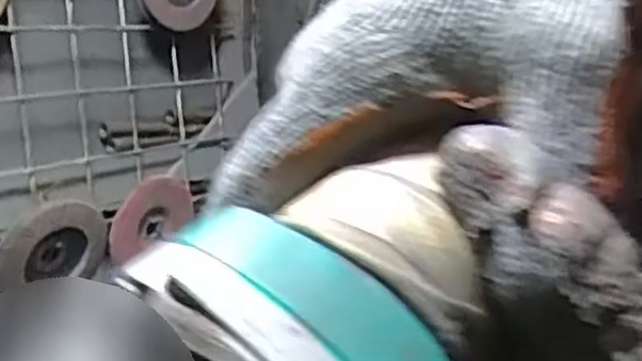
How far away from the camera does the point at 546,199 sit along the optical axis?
15.5cm

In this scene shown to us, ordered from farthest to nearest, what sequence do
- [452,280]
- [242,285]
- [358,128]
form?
[358,128]
[452,280]
[242,285]

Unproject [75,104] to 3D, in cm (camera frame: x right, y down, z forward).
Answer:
(-19.0, -5.9, 62.4)

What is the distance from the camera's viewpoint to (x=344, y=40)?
0.606 feet

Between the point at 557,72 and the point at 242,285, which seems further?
the point at 557,72

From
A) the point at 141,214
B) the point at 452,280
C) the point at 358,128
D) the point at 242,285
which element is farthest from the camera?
the point at 141,214

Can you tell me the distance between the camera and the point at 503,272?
155 mm

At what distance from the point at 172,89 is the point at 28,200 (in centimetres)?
16.2

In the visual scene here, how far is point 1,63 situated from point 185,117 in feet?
0.56

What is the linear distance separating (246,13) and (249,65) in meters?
0.05

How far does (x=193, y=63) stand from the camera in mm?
710

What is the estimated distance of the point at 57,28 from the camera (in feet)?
2.02

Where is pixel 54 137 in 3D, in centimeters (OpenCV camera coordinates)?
(-20.4, -3.3, 61.9)

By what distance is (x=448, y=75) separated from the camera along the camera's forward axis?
18.3 centimetres

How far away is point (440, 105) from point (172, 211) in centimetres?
52.9

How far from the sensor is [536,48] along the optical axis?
17.5 centimetres

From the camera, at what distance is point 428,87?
0.601ft

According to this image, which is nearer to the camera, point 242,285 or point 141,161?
point 242,285

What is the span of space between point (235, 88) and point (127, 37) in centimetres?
13.9

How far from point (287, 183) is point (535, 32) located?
6.7cm

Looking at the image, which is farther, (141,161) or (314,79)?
(141,161)

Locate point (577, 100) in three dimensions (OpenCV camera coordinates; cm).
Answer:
(5.6, -1.8, 17.1)

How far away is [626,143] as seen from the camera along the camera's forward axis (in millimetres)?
174
